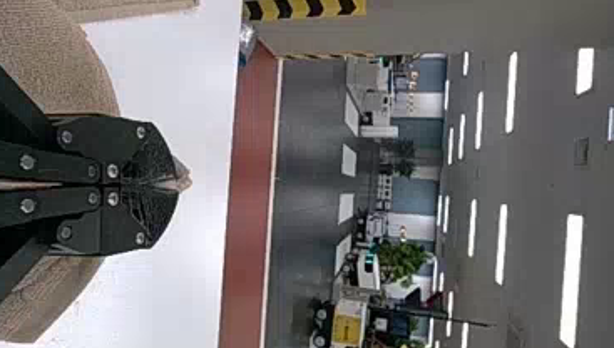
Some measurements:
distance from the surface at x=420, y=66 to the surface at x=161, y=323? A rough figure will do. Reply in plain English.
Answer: The surface at x=420, y=66 and the surface at x=161, y=323 are 1237 cm apart.
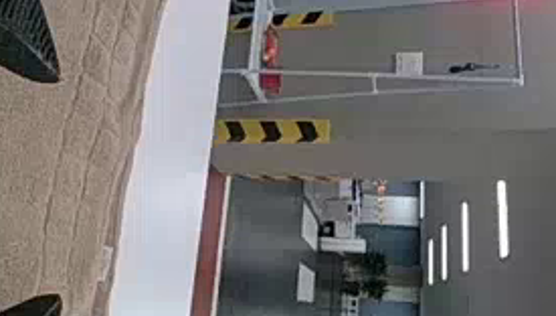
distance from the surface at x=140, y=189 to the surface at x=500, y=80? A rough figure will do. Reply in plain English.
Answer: The surface at x=140, y=189 and the surface at x=500, y=80 are 179 cm apart.
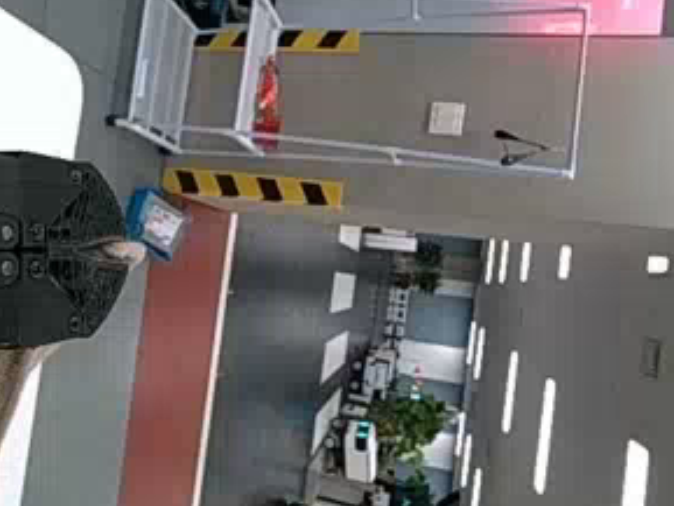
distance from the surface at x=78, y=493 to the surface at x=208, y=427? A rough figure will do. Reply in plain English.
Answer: The surface at x=78, y=493 and the surface at x=208, y=427 are 125 cm apart.
